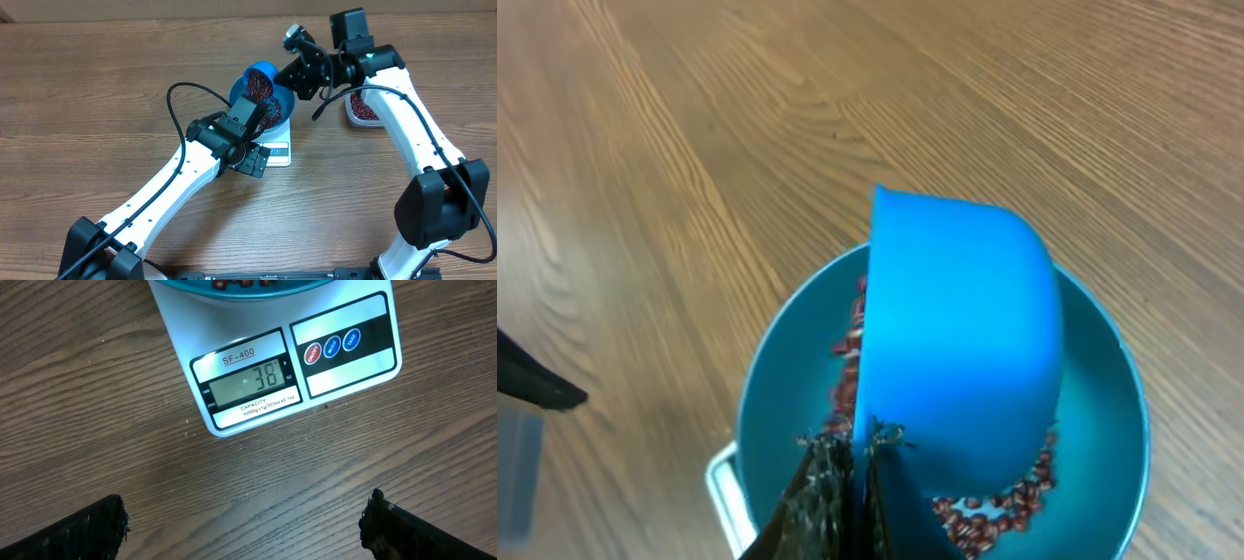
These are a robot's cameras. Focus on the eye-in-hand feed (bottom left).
Check whether the scale at (350, 368) sits less than 30cm away from the jaw tips. True or false?
true
